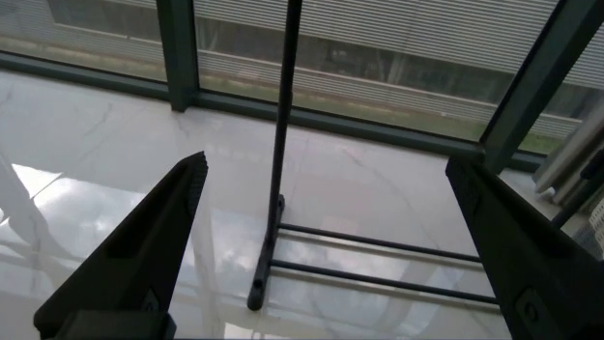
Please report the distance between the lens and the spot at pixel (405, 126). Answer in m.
1.584 meters
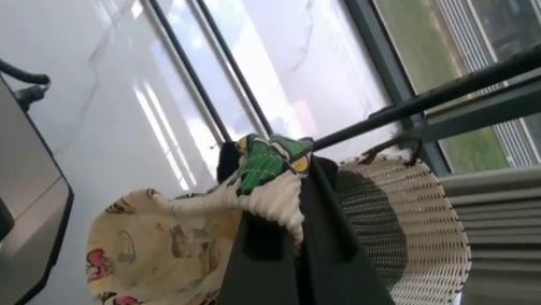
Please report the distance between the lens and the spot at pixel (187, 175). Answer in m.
0.974 meters
